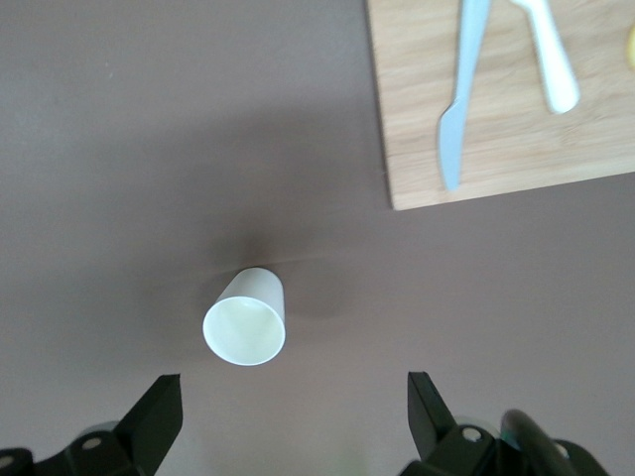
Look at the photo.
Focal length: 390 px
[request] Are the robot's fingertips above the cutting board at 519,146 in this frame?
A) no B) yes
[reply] A
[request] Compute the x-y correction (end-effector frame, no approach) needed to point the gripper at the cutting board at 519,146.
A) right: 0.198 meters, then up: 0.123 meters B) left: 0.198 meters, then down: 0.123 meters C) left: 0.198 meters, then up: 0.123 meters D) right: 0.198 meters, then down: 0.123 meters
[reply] A
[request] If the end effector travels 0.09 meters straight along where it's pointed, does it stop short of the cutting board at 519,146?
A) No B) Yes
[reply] B
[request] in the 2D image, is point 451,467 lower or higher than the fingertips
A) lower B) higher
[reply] A
